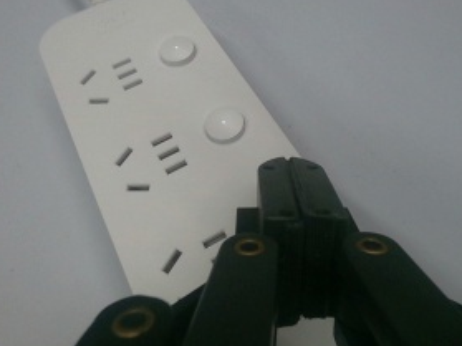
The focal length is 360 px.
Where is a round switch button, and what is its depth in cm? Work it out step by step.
Location: (179, 50)
Edge pixels: (159, 51), (196, 51)
Apparent size = 196 − 159 = 37 px
Real size ≈ 1.4 cm
Distance from the camera = focal length × real size ÷ apparent size = 360 × 1.4 ÷ 37 = 13.6 cm
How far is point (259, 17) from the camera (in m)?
0.19
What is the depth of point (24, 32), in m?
0.20
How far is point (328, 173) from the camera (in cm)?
15.2
